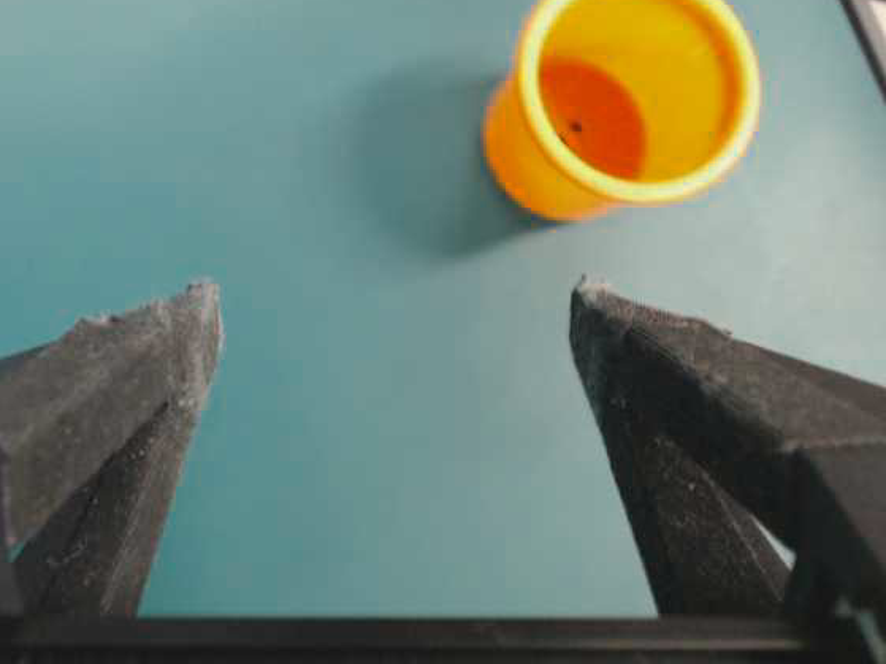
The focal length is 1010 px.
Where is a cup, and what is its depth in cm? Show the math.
Location: (626, 86)
Edge pixels: (486, 110), (757, 58)
Apparent size = sqrt((757 - 486)**2 + (110 - 58)**2) = 276 px
Actual size ~ 7.3 cm
Distance = focal length * actual size / apparent size = 1010 * 7.3 / 276 = 26.7 cm
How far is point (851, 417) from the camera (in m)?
0.101
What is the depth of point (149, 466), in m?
0.138
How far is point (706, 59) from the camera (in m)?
0.265
